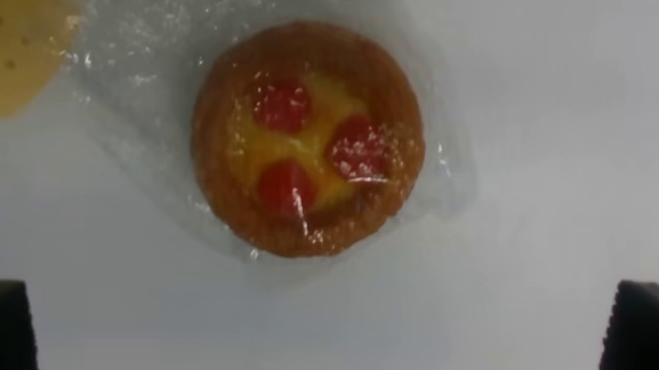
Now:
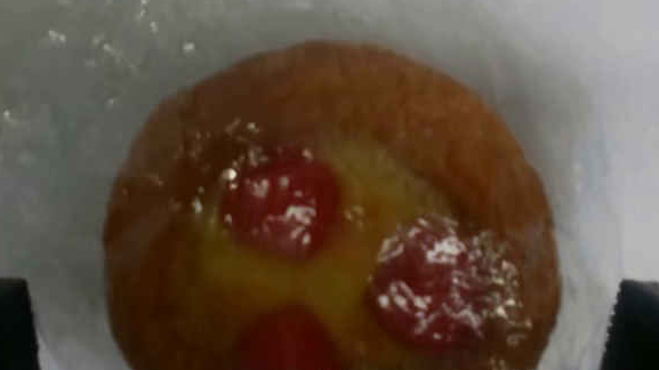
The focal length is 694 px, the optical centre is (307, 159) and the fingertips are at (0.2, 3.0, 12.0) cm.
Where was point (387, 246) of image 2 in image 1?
[336, 130]
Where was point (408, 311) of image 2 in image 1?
[346, 163]
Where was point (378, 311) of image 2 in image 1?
[331, 163]
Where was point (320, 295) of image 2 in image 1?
[302, 156]
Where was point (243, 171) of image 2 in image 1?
[265, 89]
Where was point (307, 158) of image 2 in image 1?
[298, 83]
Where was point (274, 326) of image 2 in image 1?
[279, 170]
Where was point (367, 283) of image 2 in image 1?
[326, 149]
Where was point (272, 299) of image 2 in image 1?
[278, 157]
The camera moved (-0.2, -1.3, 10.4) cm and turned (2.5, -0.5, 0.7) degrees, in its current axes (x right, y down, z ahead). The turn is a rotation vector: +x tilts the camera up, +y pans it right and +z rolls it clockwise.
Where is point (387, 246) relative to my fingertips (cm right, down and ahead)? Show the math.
In image 1: (336, 130)
Lens distortion: small
Without the rotation = (336, 130) rotated by (-2.5, 0.5, -0.7) degrees = (342, 160)
Parallax in y = 160 - 246 = -86 px
Pixels from centre = 160 - 159 = 1 px
Depth = (focal length * move down - pixels from centre * move ahead) / parallax = (694 * (-1.3) - 1 * 10.4) / (-86) = (-902.2 - 10.4) / (-86) = -912.6 / (-86) = 10.6 cm
Right of the camera = (x - centre x) * depth / focal length = (387 - 307) * 10.6 / 694 = 1.2 cm
Down from the camera = (y - centre y) * depth / focal length = (246 - 159) * 10.6 / 694 = 1.3 cm
Offset = (right, down, depth) - fingertips = (1.2, 1.3, 10.6) - (0.2, 3.0, 12.0) = (1.0, -1.7, -1.4) cm
If I closed now, would that point be between the fingertips? no
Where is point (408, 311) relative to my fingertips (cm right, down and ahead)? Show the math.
In image 1: (346, 163)
Lens distortion: small
Without the rotation = (346, 163) rotated by (-2.5, 0.5, -0.7) degrees = (352, 193)
Parallax in y = 193 - 311 = -118 px
Pixels from centre = 193 - 159 = 34 px
Depth = (focal length * move down - pixels from centre * move ahead) / parallax = (694 * (-1.3) - 34 * 10.4) / (-118) = (-902.2 - 353.6) / (-118) = -1255.8 / (-118) = 10.6 cm
Right of the camera = (x - centre x) * depth / focal length = (408 - 307) * 10.6 / 694 = 1.5 cm
Down from the camera = (y - centre y) * depth / focal length = (311 - 159) * 10.6 / 694 = 2.3 cm
Offset = (right, down, depth) - fingertips = (1.5, 2.3, 10.6) - (0.2, 3.0, 12.0) = (1.3, -0.7, -1.4) cm
If I closed now, would that point be between the fingertips? maybe
